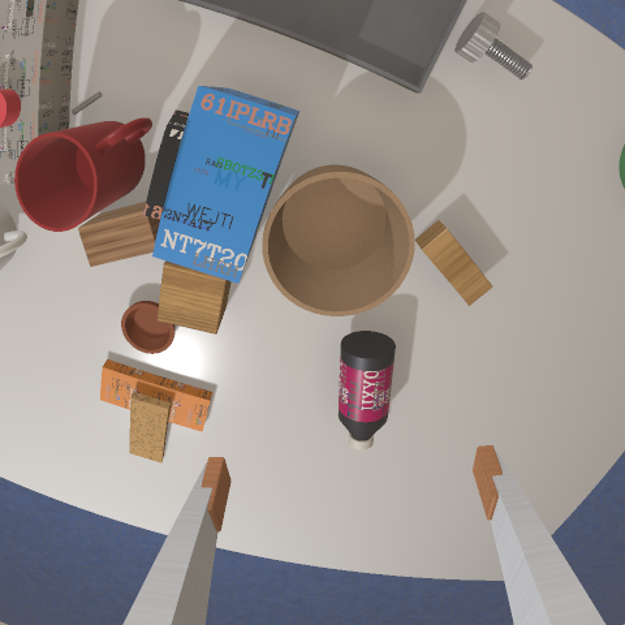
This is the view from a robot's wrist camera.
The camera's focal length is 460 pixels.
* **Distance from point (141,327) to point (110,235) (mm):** 134
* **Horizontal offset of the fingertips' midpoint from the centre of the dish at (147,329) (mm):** 230
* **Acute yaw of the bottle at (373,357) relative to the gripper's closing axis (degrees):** 86
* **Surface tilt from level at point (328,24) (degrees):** 0
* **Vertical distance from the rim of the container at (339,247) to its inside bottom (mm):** 83
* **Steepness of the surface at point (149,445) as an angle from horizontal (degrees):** 12
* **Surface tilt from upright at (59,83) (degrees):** 0
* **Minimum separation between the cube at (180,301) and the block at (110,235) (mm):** 12
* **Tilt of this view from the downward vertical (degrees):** 27
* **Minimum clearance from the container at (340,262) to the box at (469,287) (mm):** 25
